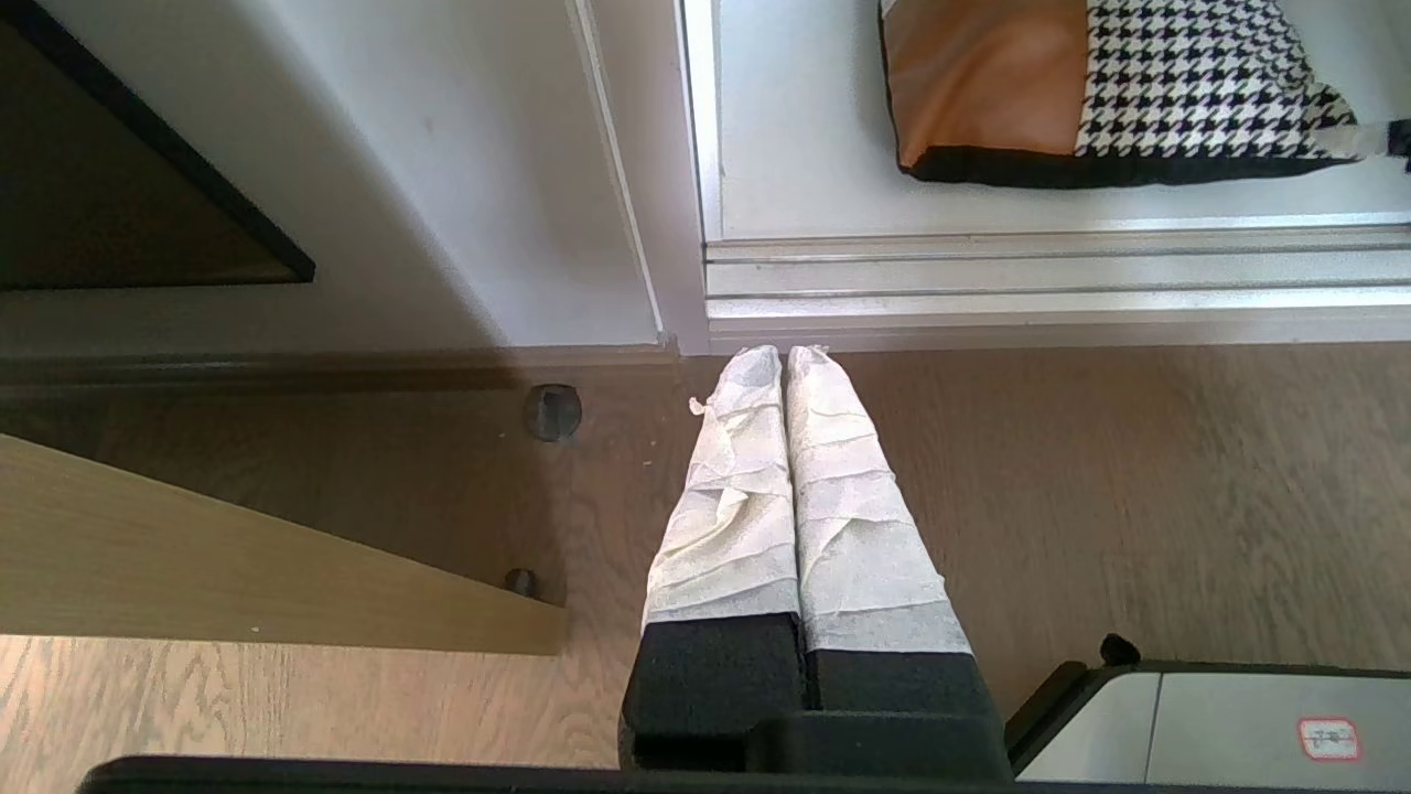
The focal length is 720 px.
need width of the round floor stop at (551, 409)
Just about 0.062 metres.
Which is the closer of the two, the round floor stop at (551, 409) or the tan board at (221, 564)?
The tan board, I think.
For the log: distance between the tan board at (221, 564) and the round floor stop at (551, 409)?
Looks like 0.537 metres.
